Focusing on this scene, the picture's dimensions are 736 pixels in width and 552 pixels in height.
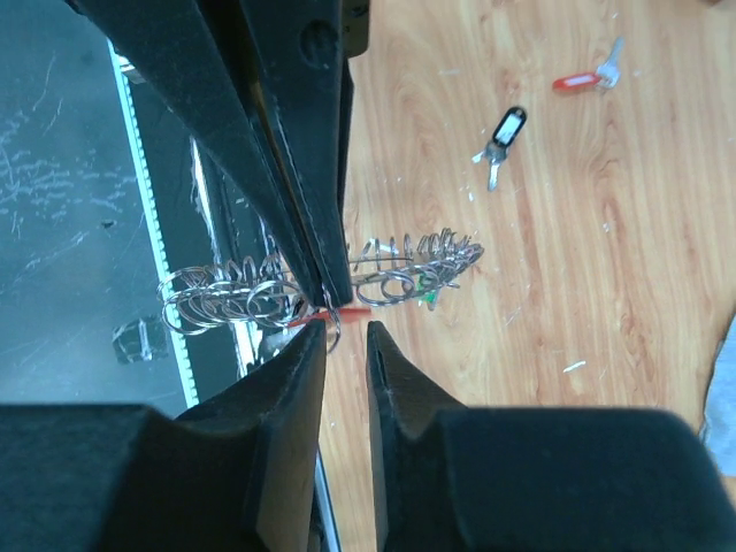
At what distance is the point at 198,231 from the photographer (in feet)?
1.548

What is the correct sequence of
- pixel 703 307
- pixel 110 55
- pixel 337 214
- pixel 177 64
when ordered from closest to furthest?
pixel 177 64 < pixel 337 214 < pixel 110 55 < pixel 703 307

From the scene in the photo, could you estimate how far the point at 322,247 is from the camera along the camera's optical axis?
12.6cm

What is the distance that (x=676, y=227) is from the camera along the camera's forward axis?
48.5 centimetres

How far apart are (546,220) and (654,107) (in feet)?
0.549

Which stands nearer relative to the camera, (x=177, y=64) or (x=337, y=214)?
(x=177, y=64)

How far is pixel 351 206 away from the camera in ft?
1.563

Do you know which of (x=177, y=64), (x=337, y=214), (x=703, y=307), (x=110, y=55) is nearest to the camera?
(x=177, y=64)

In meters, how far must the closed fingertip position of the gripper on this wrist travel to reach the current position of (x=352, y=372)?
0.351

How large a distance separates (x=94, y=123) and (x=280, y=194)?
1.498 feet

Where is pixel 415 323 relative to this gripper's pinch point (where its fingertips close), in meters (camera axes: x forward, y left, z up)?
(0.337, -0.062, -0.035)

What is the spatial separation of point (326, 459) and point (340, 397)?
73mm

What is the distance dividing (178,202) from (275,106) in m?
0.414

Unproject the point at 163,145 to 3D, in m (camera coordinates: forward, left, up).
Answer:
(0.464, 0.210, 0.133)

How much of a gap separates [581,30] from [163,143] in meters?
0.456

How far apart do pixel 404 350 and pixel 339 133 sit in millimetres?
398

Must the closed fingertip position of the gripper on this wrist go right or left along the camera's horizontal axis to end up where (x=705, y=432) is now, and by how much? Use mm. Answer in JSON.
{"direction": "right", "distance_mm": 31}

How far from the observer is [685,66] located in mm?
474

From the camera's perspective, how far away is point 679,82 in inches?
18.69

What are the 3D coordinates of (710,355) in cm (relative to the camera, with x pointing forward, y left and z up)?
(49.6, -38.7, -9.3)

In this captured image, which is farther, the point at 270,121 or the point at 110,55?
the point at 110,55

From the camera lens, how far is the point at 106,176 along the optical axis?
466 mm

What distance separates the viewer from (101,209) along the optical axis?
1.536 ft

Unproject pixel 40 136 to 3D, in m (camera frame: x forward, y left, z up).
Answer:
(0.462, 0.338, 0.143)

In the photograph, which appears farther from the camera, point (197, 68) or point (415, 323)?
point (415, 323)

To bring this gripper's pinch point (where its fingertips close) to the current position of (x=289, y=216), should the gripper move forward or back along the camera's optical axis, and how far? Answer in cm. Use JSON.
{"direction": "back", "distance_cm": 3.1}

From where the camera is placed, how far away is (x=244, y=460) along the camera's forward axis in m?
0.061
